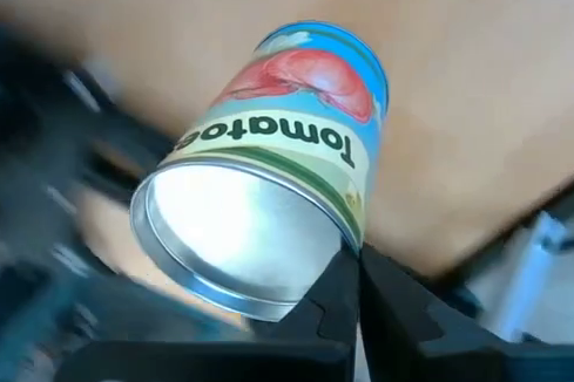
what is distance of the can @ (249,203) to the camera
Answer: 11.8 centimeters
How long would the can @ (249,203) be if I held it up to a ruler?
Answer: 11.2 centimeters
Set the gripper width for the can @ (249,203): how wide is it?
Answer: 6.1 centimeters
